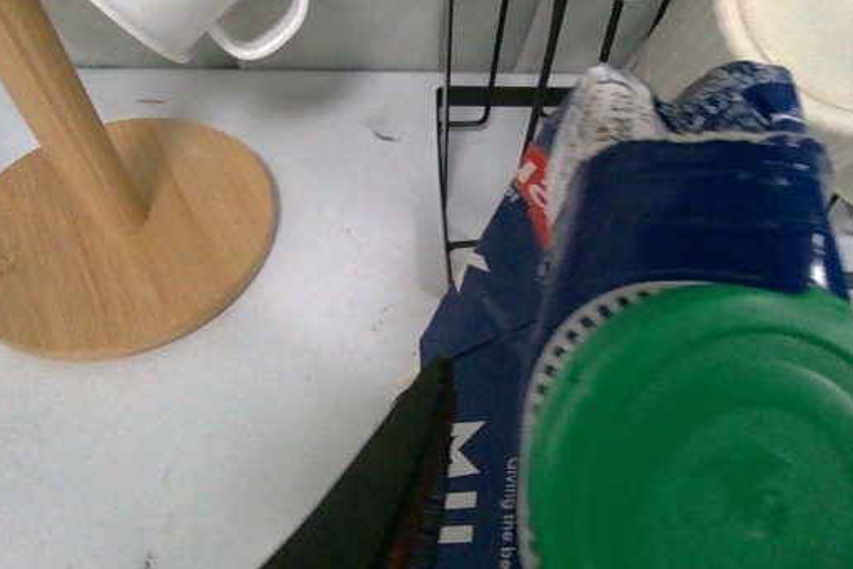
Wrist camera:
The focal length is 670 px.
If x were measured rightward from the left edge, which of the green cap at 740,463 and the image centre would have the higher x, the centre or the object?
The object.
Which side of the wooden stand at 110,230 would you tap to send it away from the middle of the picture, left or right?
Right.
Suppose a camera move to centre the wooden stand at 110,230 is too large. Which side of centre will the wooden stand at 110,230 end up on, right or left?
Right.
